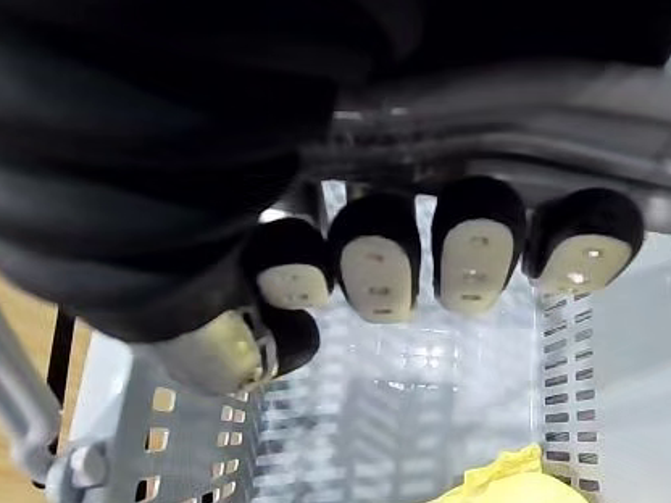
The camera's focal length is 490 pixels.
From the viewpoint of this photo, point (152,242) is 0.06 m away.
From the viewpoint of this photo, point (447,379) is 0.34 m away.
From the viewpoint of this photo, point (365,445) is 0.32 m away.
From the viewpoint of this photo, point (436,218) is 0.09 m away.
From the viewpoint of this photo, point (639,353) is 0.23 m away.
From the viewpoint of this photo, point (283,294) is 0.10 m away.
